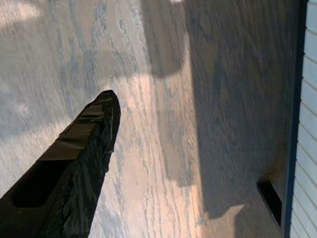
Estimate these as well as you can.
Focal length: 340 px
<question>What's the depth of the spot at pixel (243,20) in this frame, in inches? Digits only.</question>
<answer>14.1</answer>
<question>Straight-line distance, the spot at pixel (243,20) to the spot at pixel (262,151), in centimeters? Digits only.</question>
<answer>17.7</answer>
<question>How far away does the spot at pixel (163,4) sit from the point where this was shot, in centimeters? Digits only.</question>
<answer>34.9</answer>
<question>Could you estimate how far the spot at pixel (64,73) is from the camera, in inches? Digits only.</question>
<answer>14.9</answer>
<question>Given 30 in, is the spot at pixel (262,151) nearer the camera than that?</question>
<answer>Yes.</answer>
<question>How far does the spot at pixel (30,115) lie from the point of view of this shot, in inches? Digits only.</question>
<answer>15.7</answer>
